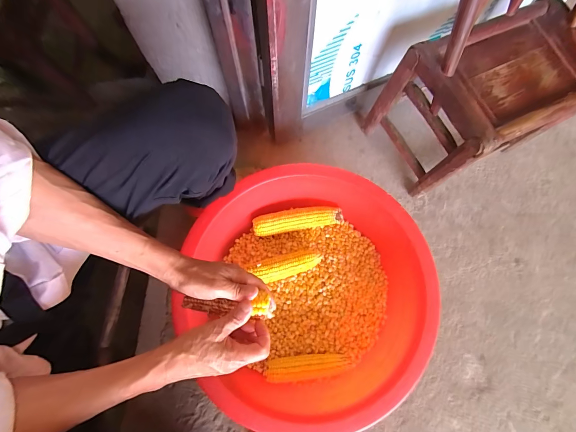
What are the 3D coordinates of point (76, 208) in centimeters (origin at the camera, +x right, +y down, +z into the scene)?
(-24.2, -0.9, 34.0)

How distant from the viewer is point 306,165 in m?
0.653

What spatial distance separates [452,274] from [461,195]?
221 mm

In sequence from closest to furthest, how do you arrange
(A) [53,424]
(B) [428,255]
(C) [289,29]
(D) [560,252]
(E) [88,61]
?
(A) [53,424] < (C) [289,29] < (B) [428,255] < (D) [560,252] < (E) [88,61]

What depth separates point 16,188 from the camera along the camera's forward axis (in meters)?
0.296

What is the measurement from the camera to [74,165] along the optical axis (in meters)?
0.343

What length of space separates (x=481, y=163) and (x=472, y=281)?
33.9cm

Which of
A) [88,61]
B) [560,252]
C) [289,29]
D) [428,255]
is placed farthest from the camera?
[88,61]

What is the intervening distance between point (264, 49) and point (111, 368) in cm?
56.6

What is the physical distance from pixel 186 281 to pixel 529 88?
0.713 metres

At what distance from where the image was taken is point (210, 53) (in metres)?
0.637

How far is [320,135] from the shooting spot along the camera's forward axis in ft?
2.707

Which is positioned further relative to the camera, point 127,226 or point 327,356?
point 327,356

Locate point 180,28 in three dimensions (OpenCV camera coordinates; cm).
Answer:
(-21.4, -37.6, 59.0)

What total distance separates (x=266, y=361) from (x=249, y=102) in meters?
0.608

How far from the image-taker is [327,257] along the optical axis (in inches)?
27.30

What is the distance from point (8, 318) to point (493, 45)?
90.1cm

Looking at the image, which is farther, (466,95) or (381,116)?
(381,116)

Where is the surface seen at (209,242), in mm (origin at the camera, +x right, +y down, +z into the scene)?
(-161, 55, 603)

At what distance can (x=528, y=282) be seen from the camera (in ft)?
2.314

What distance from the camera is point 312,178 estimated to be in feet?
2.125

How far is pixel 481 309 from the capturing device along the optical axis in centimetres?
69.5

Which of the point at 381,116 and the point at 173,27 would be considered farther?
the point at 381,116
